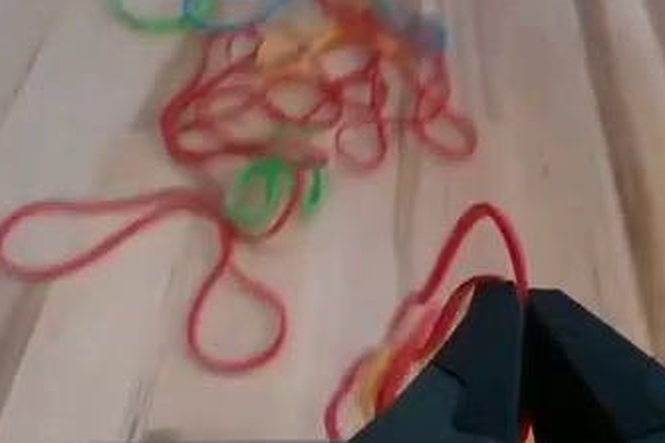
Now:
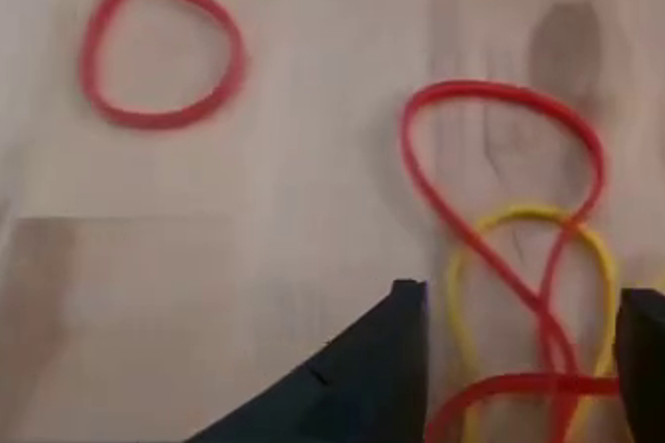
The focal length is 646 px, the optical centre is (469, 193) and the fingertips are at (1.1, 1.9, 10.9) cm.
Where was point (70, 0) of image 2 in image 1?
[179, 288]
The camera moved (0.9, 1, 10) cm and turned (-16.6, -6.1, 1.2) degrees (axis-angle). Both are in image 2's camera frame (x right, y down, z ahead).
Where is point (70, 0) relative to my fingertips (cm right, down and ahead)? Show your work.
Match in image 1: (179, 288)
Lens distortion: small
Corrected for the turn = (179, 288) rotated by (16.6, 6.1, -1.2) degrees = (259, 104)
Shift in x = 259 - 70 = 189 px
Pixels from centre = 259 - 469 = -210 px
Depth = (focal length × move right - pixels from centre × move ahead) / shift = (646 × 0.9 - (-210) × 10) / 189 = (581.4 - (-2100)) / 189 = 2681.4 / 189 = 14.2 cm
Right of the camera = (x - centre x) × depth / focal length = (70 - 469) × 14.2 / 646 = -8.8 cm
Down from the camera = (y - centre y) × depth / focal length = (0 - 193) × 14.2 / 646 = -4.2 cm
From the fingertips = (right, down, depth) - fingertips = (-8.8, -4.2, 14.2) - (1.1, 1.9, 10.9) = (-9.9, -6.1, 3.3) cm
Between the fingers? no
